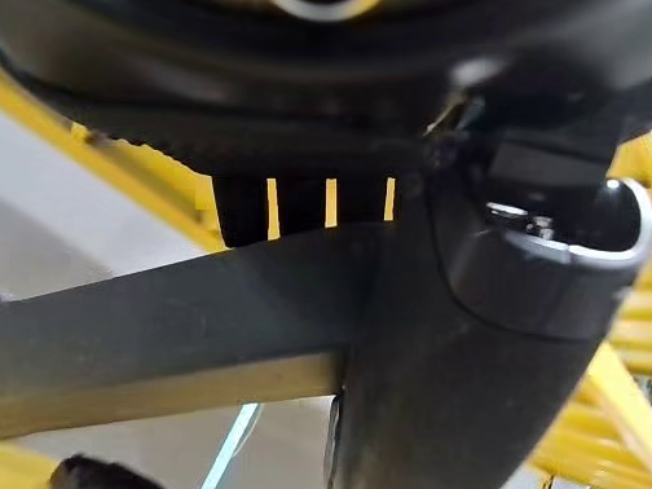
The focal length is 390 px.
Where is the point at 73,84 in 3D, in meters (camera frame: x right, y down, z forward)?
(-0.038, -0.024, 0.061)

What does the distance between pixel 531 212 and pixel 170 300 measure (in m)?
0.089

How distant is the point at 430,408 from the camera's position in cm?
7.9

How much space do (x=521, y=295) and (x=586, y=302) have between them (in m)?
0.010

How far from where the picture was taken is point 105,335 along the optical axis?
10.9 cm

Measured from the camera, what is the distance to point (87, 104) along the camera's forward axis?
0.209ft

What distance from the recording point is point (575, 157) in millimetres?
62

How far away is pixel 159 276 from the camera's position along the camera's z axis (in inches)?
4.34

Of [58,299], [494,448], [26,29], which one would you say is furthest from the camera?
[58,299]

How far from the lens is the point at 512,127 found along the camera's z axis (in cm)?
6.2

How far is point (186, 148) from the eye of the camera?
0.072 meters

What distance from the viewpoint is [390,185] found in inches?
4.24

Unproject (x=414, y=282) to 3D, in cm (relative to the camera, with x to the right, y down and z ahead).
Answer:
(1.7, 0.7, 7.5)

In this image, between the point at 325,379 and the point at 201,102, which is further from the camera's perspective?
the point at 325,379

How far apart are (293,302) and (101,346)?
5.6 centimetres

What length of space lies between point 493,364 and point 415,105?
1.88 inches

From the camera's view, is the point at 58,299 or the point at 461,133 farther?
the point at 58,299

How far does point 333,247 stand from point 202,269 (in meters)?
0.037

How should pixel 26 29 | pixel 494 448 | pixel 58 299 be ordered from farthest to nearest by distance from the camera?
pixel 58 299, pixel 494 448, pixel 26 29

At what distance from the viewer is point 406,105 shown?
6.2 centimetres

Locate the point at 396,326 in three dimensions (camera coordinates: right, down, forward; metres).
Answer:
(0.014, 0.017, 0.079)

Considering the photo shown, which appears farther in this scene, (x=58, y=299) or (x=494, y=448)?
(x=58, y=299)
